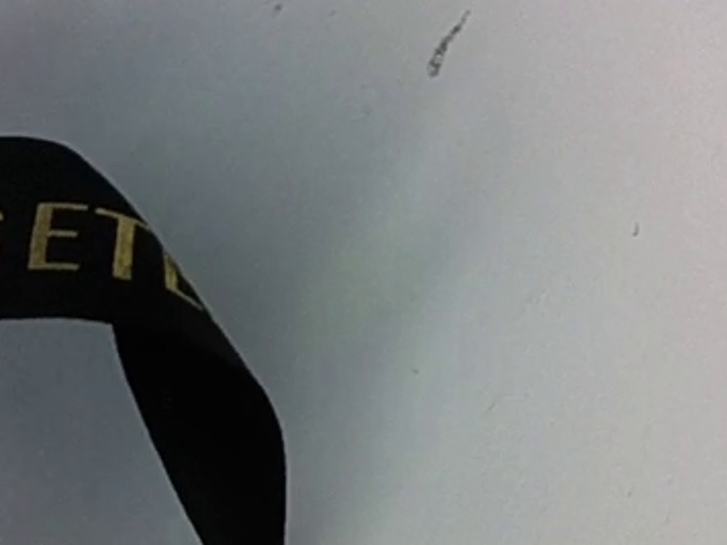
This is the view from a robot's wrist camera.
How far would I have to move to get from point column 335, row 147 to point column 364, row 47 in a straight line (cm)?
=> 2.7
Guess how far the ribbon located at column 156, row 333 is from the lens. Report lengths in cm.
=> 11.1
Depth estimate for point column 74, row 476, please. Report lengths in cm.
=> 11.0
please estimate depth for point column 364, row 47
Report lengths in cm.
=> 15.6
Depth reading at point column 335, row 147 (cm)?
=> 14.8
